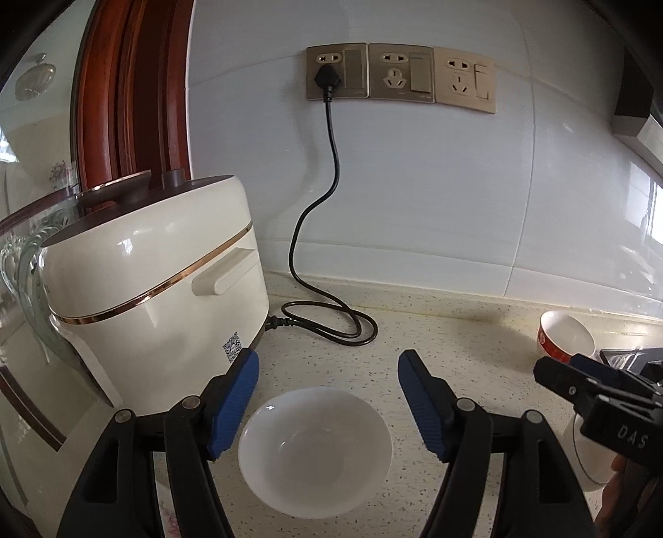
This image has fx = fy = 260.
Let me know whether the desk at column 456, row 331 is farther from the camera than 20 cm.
yes

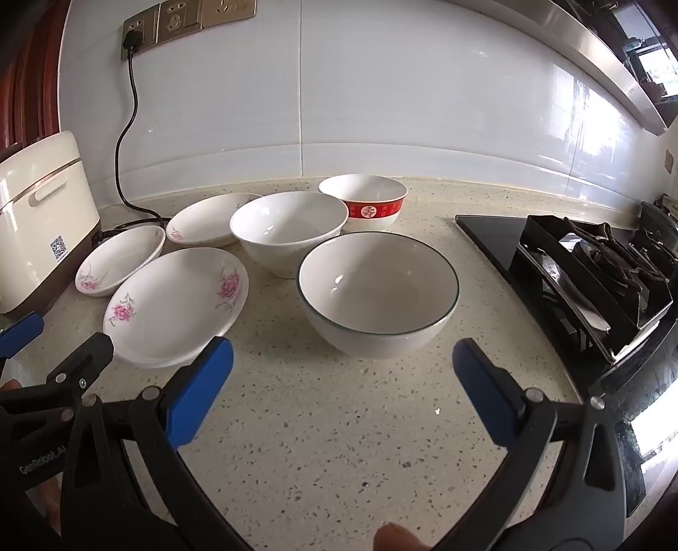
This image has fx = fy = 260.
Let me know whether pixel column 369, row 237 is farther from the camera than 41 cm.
no

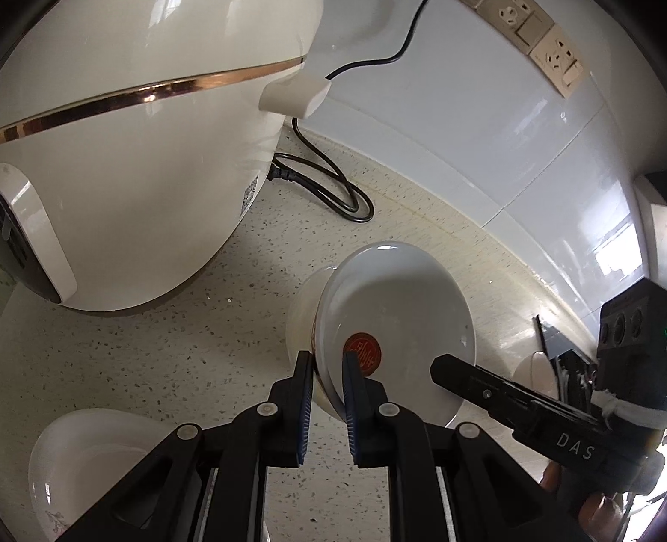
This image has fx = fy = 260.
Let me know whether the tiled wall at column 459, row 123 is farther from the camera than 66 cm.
no

